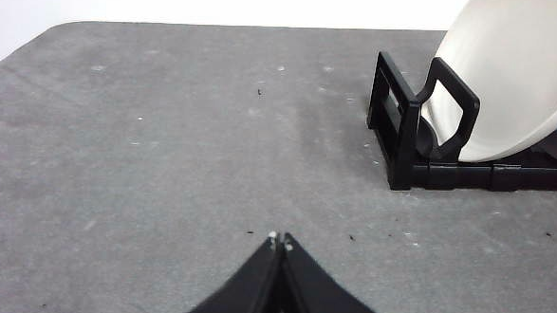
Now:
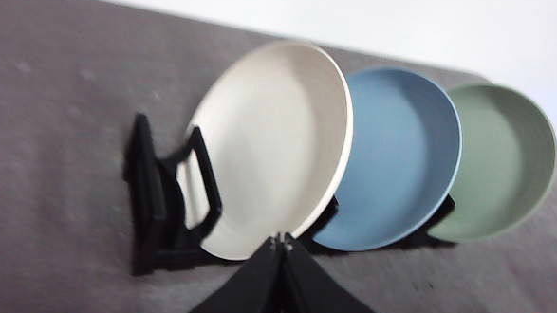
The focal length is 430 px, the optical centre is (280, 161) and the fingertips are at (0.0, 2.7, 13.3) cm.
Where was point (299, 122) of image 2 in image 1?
out of view
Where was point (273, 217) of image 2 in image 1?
[538, 114]
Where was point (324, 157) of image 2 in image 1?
out of view
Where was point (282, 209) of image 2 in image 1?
[549, 101]
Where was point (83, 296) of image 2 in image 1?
[348, 197]
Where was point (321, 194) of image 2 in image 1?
out of view
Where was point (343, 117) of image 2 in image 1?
out of view
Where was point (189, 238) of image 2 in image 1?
[444, 154]
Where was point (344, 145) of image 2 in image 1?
out of view
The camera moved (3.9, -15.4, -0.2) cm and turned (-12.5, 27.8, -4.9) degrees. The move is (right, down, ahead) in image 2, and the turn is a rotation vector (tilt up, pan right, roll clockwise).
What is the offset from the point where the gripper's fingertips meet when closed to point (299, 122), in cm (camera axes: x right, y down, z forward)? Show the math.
Match in image 1: out of view, so can't triangulate
Depth ~ 39.2 cm
Right of the camera = (x - centre x) * depth / focal length = (299 - 280) * 39.2 / 430 = 1.7 cm
Down from the camera = (y - centre y) * depth / focal length = (122 - 161) * 39.2 / 430 = -3.6 cm
Offset = (right, down, depth) - fingertips = (1.7, -3.6, 39.2) - (0.0, 2.7, 13.3) = (1.7, -6.3, 25.9) cm
Between the fingers? no
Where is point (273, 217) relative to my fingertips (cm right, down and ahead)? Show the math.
Match in image 1: (538, 114)
Lens distortion: small
Corrected for the turn = (538, 114) rotated by (12.5, -27.8, 4.9) degrees = (315, 40)
Disparity in y = 40 - 217 = -177 px
Pixels from centre = 40 - 161 = -121 px
Depth = (focal length * move down - pixels from centre * move ahead) / disparity = (430 * (-15.4) - (-121) * (-0.2)) / (-177) = (-6622 - 24.2) / (-177) = -6646.2 / (-177) = 37.5 cm
Right of the camera = (x - centre x) * depth / focal length = (273 - 280) * 37.5 / 430 = -0.6 cm
Down from the camera = (y - centre y) * depth / focal length = (217 - 161) * 37.5 / 430 = 4.9 cm
Offset = (right, down, depth) - fingertips = (-0.6, 4.9, 37.5) - (0.0, 2.7, 13.3) = (-0.6, 2.2, 24.2) cm
Between the fingers? no
